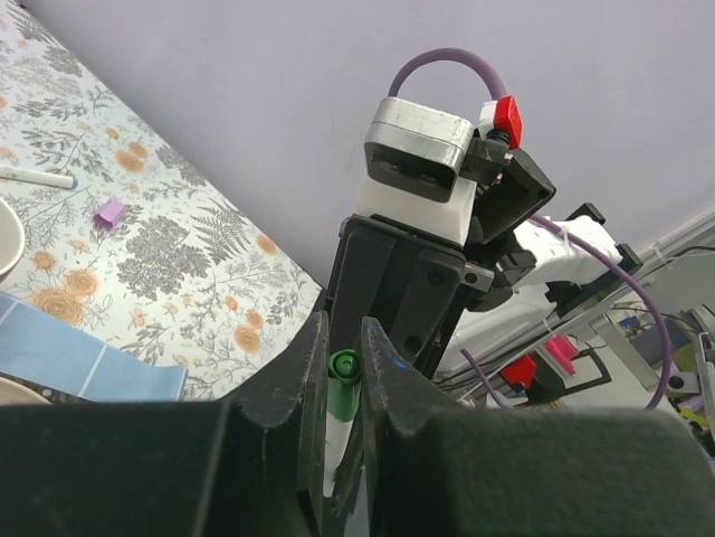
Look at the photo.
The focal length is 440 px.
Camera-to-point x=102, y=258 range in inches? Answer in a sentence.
I'd estimate 19 inches.
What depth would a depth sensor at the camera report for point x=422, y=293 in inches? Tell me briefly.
8 inches or so.
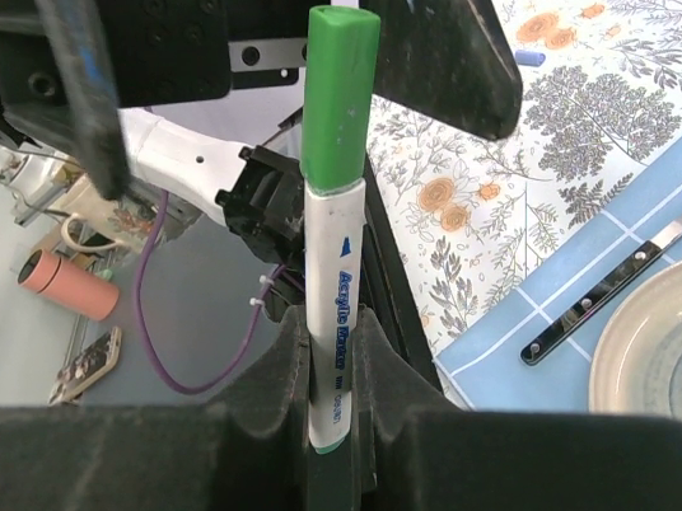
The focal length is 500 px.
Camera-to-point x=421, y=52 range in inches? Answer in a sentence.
I'd estimate 5 inches.
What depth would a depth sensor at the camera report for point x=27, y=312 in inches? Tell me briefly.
90 inches or so.
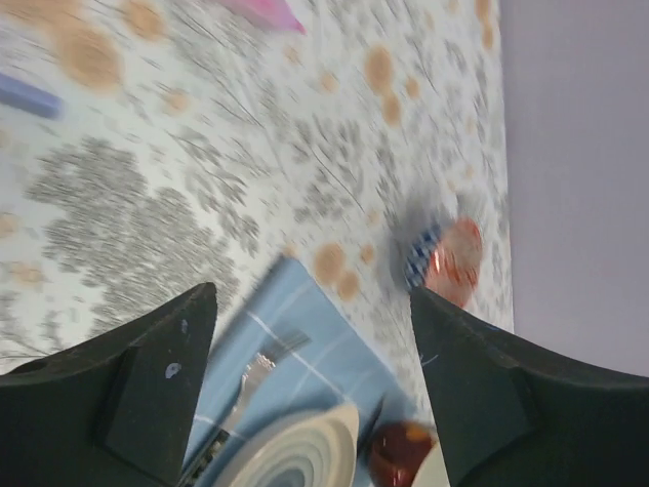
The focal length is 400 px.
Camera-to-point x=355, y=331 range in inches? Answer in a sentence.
I'd estimate 16 inches.
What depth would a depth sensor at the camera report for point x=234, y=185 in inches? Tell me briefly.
11 inches or so.
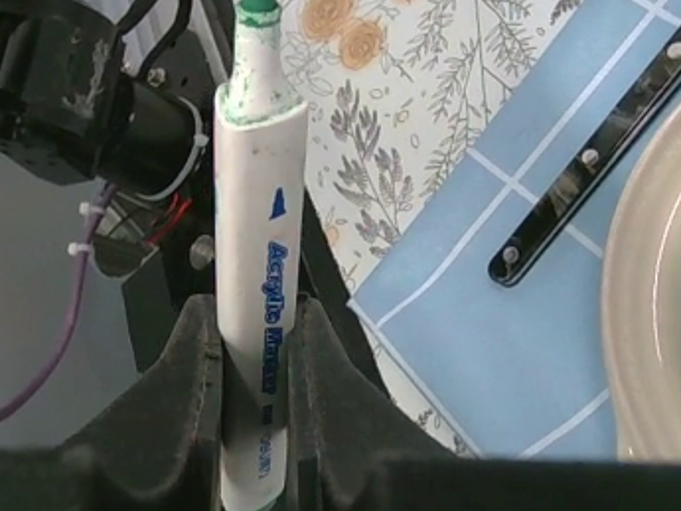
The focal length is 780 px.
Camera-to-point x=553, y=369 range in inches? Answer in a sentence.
I'd estimate 11 inches.
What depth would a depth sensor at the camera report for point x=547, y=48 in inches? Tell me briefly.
12 inches or so.
